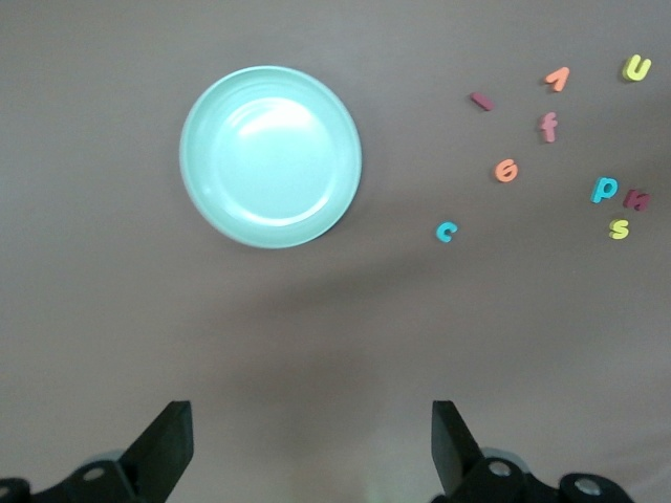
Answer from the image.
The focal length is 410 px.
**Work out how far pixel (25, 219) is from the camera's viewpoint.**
Looks like 48.1 centimeters.

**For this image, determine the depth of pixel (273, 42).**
It's about 43.9 centimeters away.

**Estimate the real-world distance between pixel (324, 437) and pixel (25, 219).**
About 47.7 centimeters, straight-line.

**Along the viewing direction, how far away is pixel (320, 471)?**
About 59.8 centimeters from the camera.

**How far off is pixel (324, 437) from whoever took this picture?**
Approximately 58.1 centimeters.

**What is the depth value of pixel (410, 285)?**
It's about 52.3 centimeters away.

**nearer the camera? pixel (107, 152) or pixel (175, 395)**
Pixel (107, 152) is the nearer one.

